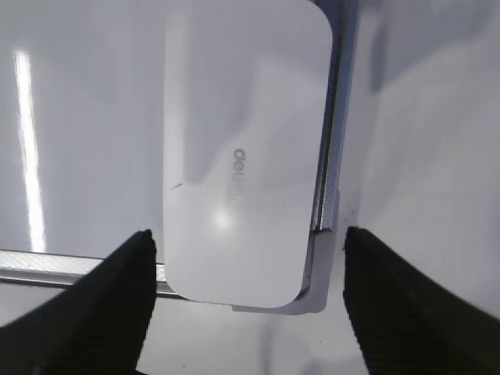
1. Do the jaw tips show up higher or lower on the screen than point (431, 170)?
Lower.
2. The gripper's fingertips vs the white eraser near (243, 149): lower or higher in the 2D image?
Lower.
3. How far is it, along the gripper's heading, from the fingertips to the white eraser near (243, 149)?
4 cm forward.
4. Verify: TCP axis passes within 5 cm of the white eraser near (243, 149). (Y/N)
Y
